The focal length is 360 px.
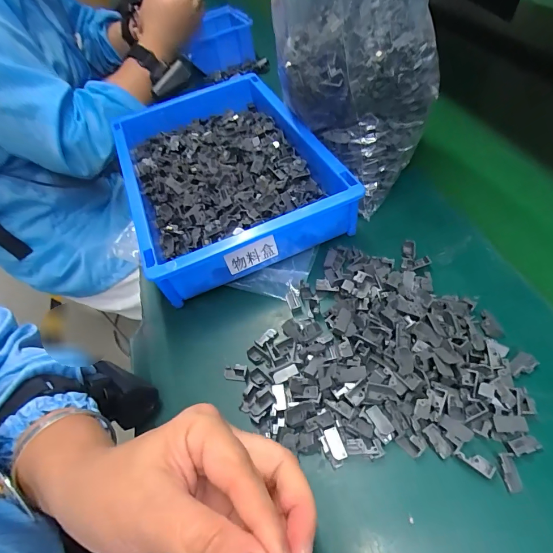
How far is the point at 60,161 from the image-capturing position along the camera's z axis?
568mm

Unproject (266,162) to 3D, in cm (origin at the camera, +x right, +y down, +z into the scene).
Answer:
(-1.2, -12.8, 40.7)

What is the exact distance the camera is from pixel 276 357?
30.6 centimetres

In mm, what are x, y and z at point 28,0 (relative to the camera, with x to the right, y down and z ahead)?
(-396, -441, 579)

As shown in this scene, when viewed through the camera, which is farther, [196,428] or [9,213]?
[9,213]

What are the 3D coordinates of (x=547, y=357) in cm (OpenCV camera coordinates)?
(20.8, 6.3, 27.8)

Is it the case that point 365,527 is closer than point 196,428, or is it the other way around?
point 196,428

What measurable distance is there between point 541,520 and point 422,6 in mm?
404

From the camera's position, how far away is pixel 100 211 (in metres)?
0.720

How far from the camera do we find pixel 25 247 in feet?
2.235

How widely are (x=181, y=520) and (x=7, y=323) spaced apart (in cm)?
24.9

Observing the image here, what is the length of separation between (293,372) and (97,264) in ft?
1.849

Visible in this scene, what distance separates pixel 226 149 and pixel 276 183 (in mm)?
97

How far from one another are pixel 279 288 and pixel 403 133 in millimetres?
208

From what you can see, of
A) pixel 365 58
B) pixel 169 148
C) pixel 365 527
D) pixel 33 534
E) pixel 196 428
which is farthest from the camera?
pixel 169 148

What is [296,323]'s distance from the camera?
326 mm

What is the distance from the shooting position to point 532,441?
245 millimetres

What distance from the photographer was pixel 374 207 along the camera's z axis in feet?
1.316

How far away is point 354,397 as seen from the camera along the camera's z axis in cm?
27.1

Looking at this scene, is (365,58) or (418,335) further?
(365,58)

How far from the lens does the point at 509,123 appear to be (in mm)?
636

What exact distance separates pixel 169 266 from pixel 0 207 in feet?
1.856

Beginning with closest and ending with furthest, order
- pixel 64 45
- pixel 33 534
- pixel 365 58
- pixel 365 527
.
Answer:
pixel 33 534, pixel 365 527, pixel 365 58, pixel 64 45
